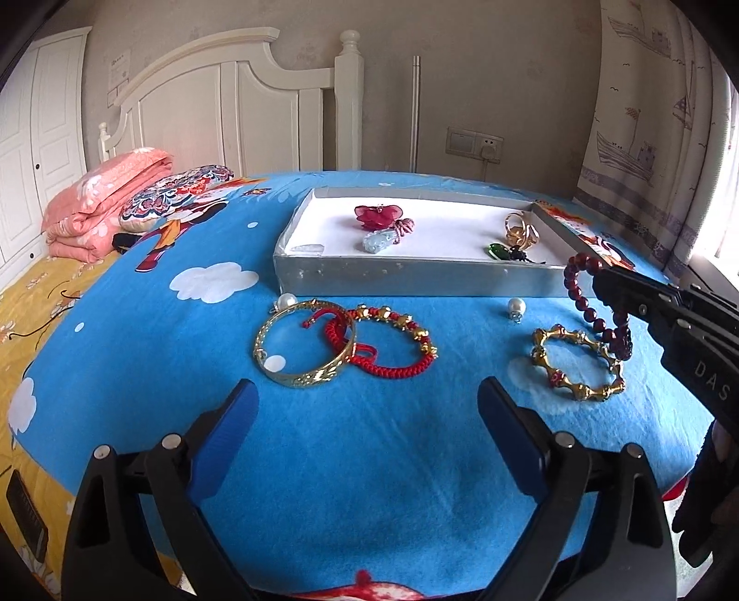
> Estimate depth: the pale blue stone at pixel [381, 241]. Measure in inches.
9.6
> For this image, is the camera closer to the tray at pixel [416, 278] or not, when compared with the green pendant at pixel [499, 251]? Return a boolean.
True
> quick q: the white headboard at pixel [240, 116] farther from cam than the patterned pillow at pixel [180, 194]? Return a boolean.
True
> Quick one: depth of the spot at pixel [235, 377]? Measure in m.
0.143
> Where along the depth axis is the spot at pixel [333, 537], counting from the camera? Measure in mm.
82
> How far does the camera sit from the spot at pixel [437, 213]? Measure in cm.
32.3
